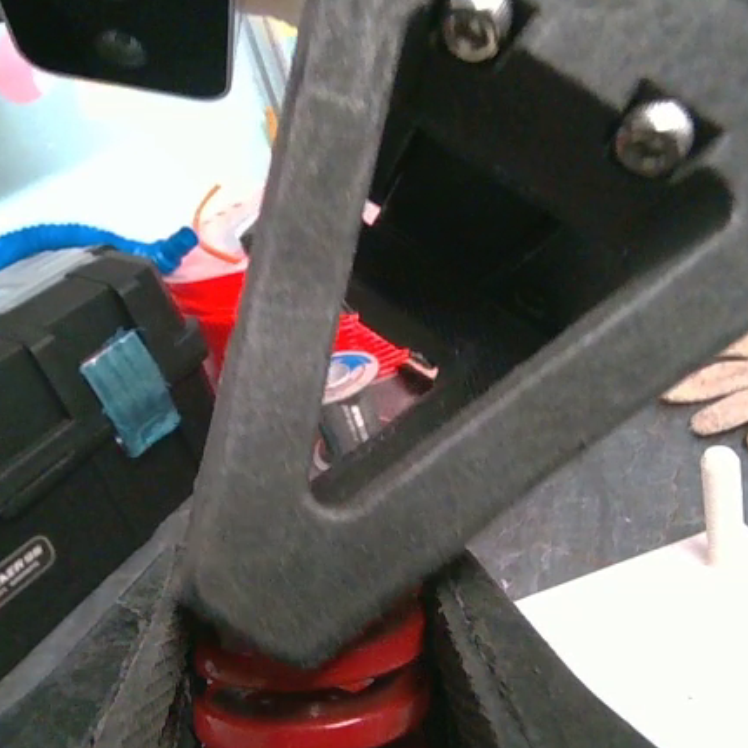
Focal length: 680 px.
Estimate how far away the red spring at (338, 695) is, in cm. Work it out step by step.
True size: about 2.7 cm
Opposite edges: (200, 695), (428, 695)
Size in pixels = 428 - 200 = 228 px
Distance from the camera = focal length * true size / size in pixels = 680 * 2.7 / 228 = 8.1 cm
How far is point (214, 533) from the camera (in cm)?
6.9
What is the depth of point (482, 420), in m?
0.067
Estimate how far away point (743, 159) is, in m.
0.064
